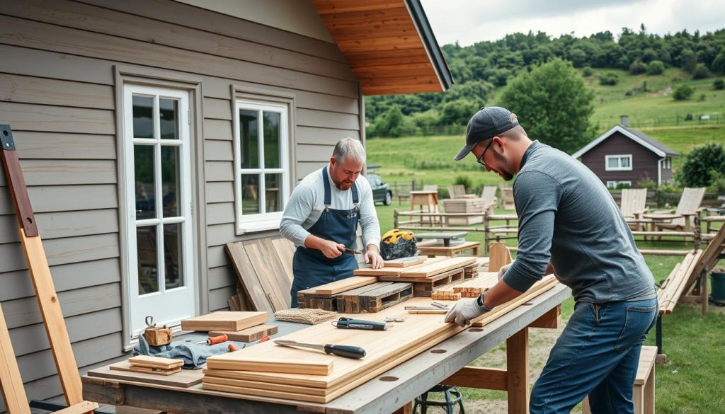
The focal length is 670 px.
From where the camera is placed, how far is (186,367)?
2.66 m

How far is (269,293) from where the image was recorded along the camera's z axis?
277 inches

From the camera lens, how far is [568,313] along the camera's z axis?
31.9ft

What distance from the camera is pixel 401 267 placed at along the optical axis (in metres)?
4.20

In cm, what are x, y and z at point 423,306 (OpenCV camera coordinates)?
(33, 53, 358)

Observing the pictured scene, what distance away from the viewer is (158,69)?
587cm

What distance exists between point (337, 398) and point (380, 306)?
1375 mm

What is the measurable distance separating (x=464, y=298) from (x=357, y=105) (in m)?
5.64

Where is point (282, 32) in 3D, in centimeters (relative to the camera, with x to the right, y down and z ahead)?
(-90, -197, 751)

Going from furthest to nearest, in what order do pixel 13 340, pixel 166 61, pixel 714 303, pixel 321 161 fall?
pixel 714 303
pixel 321 161
pixel 166 61
pixel 13 340

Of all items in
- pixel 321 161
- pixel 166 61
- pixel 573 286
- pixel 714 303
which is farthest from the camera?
pixel 714 303

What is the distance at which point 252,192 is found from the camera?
730cm

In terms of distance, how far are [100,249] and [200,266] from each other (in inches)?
48.2

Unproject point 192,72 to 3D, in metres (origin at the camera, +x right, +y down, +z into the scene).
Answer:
(-1.60, -1.27, 6.28)

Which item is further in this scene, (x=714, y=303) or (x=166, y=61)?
(x=714, y=303)

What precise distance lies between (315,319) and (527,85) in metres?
70.3

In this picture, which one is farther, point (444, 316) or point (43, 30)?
point (43, 30)

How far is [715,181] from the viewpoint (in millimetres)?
30938

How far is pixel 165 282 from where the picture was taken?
605 cm

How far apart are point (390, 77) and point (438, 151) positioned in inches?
2370

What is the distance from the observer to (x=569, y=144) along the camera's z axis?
65.6m

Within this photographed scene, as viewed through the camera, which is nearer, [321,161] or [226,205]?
[226,205]

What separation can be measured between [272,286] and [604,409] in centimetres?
441
